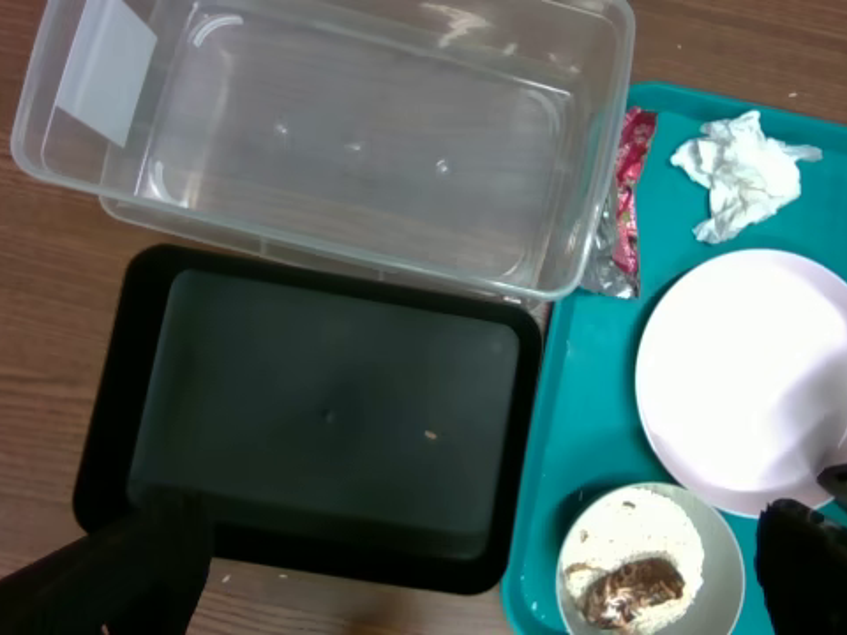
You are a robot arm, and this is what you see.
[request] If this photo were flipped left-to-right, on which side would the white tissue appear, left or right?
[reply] Left.
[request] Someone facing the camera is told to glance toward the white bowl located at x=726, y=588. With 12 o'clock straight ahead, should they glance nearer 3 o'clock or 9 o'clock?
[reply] 9 o'clock.
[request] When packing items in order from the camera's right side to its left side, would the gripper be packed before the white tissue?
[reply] No.
